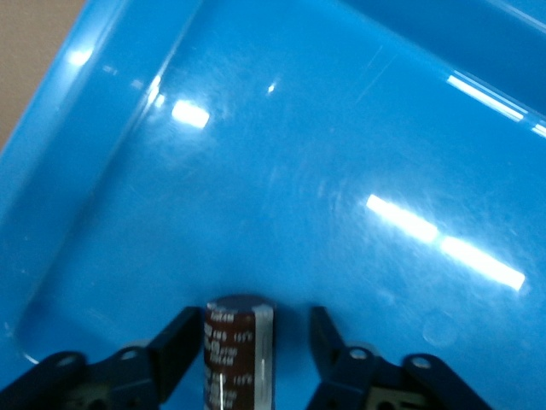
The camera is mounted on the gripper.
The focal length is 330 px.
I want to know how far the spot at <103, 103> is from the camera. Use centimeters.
Roughly 13.5 cm

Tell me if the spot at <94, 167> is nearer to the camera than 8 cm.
No

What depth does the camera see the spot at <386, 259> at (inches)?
Roughly 5.9 in

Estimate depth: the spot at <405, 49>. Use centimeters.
Roughly 15.0 cm

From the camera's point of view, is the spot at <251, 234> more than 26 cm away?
No

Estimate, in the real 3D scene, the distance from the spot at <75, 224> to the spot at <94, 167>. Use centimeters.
Roughly 2.8 cm

